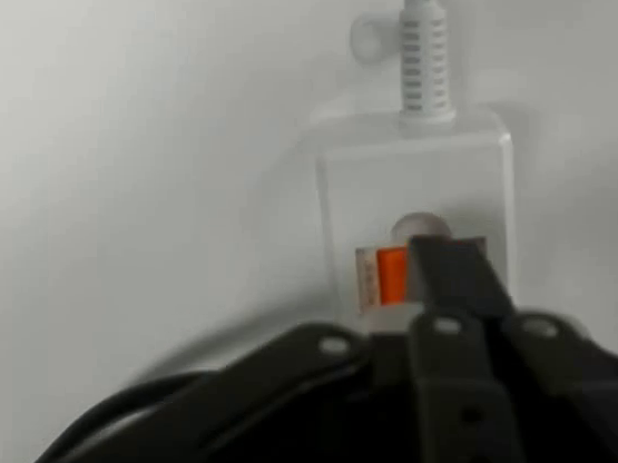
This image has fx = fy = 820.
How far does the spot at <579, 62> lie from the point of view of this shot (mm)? About 226 mm
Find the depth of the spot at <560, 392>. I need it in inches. About 4.2 in
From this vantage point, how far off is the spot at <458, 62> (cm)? About 22.7 cm
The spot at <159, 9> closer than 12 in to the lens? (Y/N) Y
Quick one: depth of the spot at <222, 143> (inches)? About 9.3 in
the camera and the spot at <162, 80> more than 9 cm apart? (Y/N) Y
